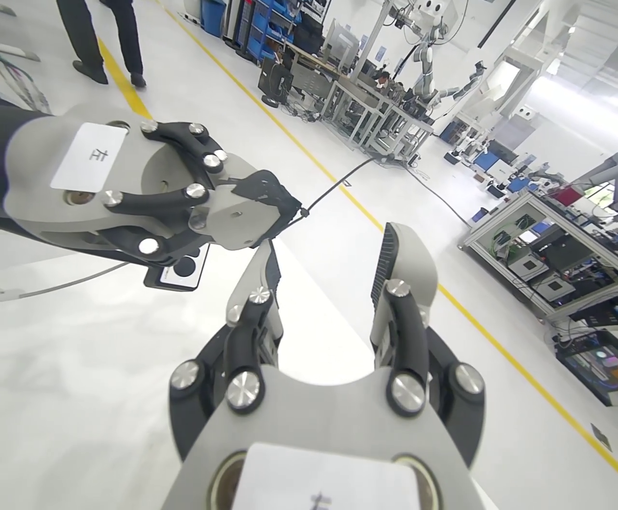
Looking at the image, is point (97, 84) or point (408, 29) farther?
point (408, 29)

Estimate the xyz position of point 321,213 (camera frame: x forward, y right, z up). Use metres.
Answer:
(1.929, -0.057, 0.221)

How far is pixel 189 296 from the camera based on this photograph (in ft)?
1.12

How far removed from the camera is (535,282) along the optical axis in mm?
2483

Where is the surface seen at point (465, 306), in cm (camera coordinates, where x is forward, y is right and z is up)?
(198.4, 127.7, -62.8)

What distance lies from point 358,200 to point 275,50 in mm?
3708

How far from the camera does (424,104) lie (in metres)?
3.50

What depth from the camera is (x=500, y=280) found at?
8.903 feet

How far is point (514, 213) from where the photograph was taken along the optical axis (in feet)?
8.10

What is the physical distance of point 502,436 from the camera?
125.5 centimetres

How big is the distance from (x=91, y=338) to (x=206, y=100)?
9.277ft

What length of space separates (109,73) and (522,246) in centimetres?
457.7

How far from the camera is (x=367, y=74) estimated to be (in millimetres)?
3840

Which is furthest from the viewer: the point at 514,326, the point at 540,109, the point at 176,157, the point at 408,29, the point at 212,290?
the point at 540,109

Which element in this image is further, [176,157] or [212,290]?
[212,290]

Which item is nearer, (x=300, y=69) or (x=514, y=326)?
(x=514, y=326)

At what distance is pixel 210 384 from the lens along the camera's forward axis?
0.07m

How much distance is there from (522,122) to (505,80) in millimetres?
1015

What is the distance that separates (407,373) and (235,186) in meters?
0.10

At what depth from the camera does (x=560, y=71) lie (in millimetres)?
4431

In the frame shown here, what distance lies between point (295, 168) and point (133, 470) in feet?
7.46

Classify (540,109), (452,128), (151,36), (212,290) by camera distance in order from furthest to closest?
(452,128), (540,109), (151,36), (212,290)

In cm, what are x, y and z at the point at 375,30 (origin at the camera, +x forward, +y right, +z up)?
(337.5, 74.8, 327.0)
